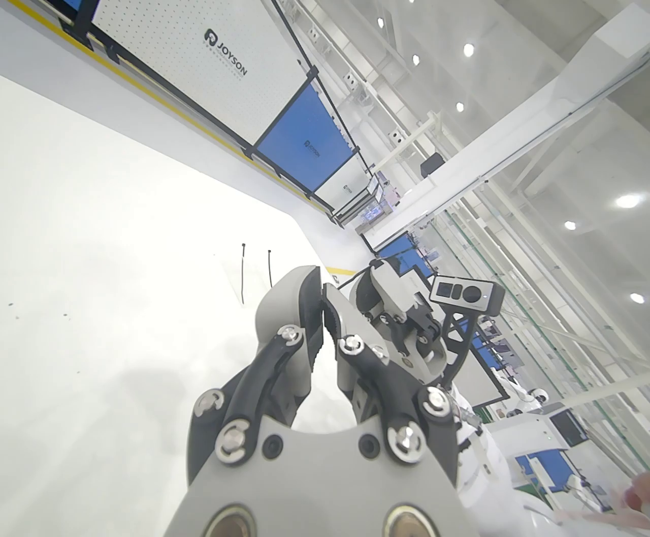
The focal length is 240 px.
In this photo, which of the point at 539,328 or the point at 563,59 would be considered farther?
the point at 539,328

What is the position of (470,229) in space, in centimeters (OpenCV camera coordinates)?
(288.7, -102.9, 435.9)

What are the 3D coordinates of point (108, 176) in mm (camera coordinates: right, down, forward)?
(-272, -139, 293)

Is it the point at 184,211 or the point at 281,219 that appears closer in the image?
the point at 184,211

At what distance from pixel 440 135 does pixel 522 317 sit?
3.569 metres

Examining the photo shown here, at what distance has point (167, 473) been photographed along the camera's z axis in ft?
0.598

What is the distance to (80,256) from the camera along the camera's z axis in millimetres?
219

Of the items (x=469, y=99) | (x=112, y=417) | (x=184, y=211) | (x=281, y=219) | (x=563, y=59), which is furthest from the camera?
(x=469, y=99)

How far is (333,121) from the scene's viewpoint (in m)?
2.369

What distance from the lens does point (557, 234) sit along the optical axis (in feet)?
11.276

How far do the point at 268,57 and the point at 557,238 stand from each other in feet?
14.944

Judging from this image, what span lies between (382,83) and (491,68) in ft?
7.135

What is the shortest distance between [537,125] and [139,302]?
10.916ft

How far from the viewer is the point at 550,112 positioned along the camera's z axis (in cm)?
203.5

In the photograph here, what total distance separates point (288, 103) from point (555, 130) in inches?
99.64

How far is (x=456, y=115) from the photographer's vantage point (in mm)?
3795

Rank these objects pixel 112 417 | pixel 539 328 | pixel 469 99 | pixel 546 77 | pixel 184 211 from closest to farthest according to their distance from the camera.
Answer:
pixel 112 417 → pixel 184 211 → pixel 546 77 → pixel 469 99 → pixel 539 328

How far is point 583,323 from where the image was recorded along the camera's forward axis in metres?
3.454

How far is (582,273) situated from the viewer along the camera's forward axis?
3345 mm

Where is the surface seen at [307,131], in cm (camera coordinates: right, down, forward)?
(-11.0, -154.4, 234.6)

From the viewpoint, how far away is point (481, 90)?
309.9cm

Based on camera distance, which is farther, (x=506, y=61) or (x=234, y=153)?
(x=506, y=61)

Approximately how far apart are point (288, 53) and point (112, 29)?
3.568 ft
